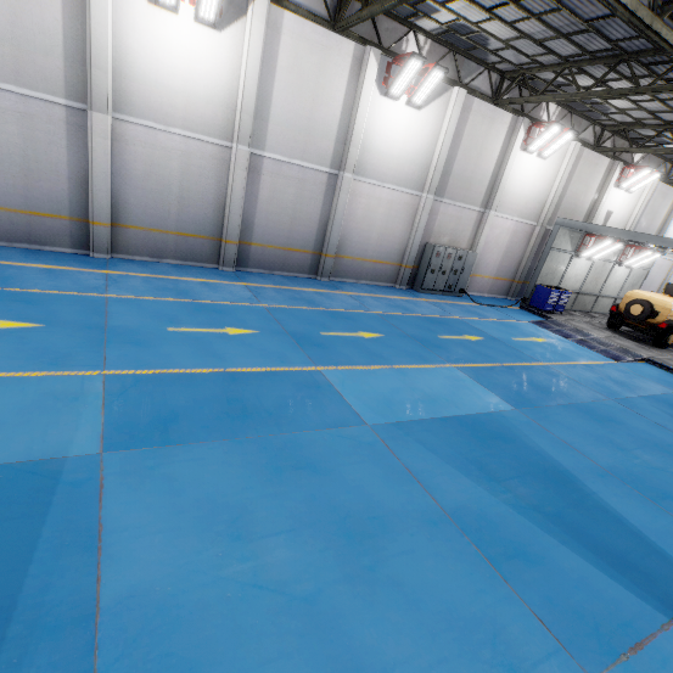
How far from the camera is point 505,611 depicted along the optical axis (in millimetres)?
4001

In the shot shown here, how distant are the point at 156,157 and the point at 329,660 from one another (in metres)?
13.1

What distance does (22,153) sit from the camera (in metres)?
10.4

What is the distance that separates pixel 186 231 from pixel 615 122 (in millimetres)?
20176

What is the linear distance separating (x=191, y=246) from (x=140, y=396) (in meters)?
8.70

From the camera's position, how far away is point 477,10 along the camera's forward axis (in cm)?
1208

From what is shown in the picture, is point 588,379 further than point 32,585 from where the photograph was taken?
Yes

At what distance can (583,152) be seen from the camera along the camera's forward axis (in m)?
20.3

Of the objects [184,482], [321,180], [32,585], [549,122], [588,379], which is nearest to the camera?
[32,585]

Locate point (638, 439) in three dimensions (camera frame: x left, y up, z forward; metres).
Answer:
(-6.63, -2.30, 8.73)

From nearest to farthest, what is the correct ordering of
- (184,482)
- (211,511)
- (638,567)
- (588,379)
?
(211,511)
(184,482)
(638,567)
(588,379)

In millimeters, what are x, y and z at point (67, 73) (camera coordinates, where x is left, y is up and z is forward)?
(7077, 6877, 10247)

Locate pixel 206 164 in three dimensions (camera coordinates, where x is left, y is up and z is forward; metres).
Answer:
(4.21, 5.50, 12.61)

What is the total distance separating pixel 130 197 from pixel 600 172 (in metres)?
22.8

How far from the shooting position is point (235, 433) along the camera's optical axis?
564 cm

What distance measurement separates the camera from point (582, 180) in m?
21.1

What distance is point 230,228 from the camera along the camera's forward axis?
1353 centimetres

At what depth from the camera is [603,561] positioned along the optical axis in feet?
16.4

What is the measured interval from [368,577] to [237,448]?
94.0 inches

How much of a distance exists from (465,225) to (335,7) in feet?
32.8

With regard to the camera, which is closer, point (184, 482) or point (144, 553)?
point (144, 553)

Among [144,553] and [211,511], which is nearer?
[144,553]

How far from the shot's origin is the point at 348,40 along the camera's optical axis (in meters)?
13.1
